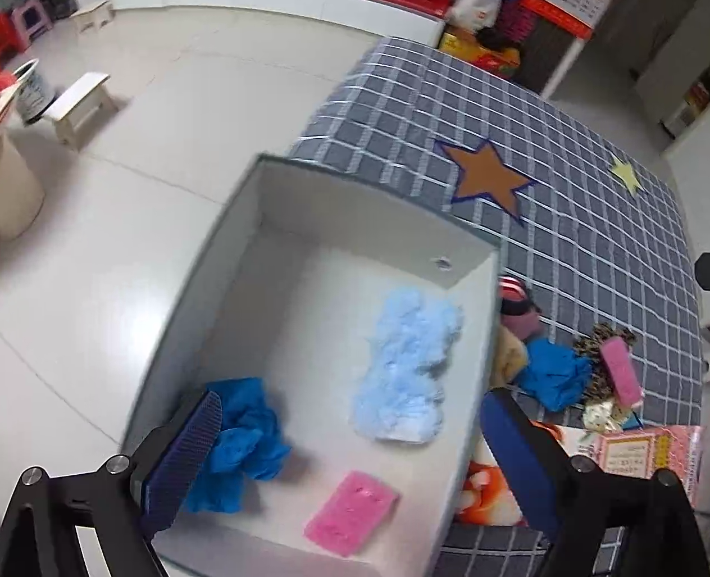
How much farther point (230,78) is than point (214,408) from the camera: 107.3 cm.
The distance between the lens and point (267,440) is 22.3 cm.
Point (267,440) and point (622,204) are 63.4 cm apart.
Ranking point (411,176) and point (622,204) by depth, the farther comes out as point (622,204).
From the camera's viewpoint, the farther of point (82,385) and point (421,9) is point (421,9).
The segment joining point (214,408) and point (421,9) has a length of 170.2 cm.
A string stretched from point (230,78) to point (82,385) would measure 124.8 cm.
